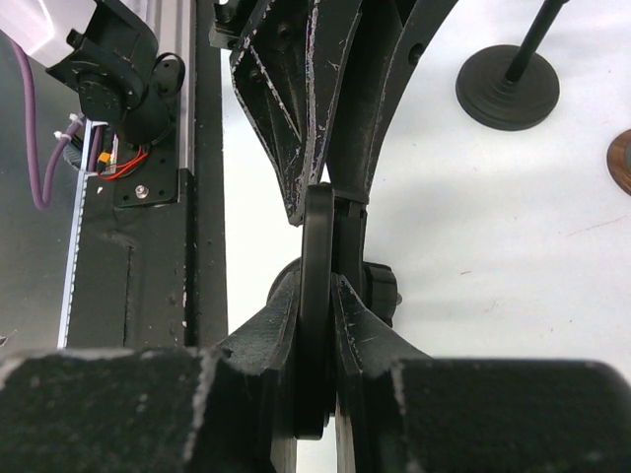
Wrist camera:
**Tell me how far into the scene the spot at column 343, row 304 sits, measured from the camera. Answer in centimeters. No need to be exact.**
11 centimeters or so.

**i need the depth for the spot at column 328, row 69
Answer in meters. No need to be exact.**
The camera is 0.15 meters from the spot at column 328, row 69.

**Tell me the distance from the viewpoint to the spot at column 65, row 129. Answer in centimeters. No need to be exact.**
About 47 centimeters from the camera.

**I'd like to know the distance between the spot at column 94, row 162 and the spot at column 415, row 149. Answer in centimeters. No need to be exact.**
I'd say 37 centimeters.

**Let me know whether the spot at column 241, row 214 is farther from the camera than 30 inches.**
No.

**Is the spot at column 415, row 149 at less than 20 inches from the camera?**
Yes.

